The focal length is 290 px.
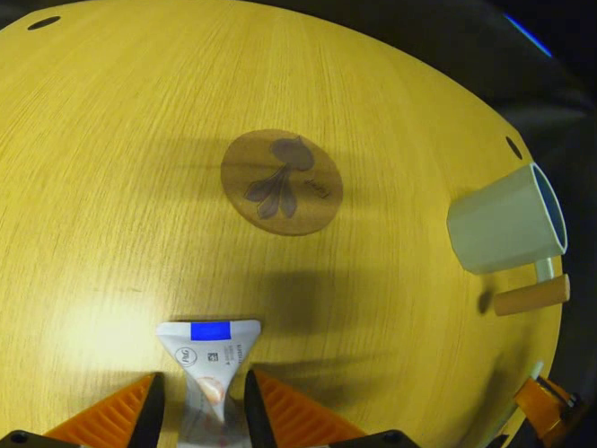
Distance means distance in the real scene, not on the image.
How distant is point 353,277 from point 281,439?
0.110 m

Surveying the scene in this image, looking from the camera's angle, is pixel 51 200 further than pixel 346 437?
Yes

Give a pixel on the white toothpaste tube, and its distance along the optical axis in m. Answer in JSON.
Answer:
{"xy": [211, 435], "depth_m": 0.096}

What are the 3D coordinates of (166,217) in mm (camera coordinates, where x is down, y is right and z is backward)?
(-5, -69, -140)

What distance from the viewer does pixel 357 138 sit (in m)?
0.214

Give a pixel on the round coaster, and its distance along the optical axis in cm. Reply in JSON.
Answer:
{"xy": [282, 181], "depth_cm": 17.1}

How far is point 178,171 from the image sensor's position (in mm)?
152

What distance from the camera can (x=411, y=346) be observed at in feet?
0.558

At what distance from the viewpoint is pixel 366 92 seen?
9.87 inches

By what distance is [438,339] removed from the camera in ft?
0.596

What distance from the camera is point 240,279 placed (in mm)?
143

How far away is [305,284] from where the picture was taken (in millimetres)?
156

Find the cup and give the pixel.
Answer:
(503, 220)

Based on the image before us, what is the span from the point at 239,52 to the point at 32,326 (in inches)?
11.22

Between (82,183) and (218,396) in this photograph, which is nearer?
(218,396)

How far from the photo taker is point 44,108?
5.30 inches

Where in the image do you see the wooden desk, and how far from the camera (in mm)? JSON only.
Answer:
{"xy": [8, 202], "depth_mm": 106}

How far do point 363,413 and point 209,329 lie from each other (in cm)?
12.2

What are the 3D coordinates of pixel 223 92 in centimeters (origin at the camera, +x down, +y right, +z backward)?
(-11.1, -4.6, -18.7)

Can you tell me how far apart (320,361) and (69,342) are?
0.451 feet

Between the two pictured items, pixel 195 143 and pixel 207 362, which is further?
pixel 195 143
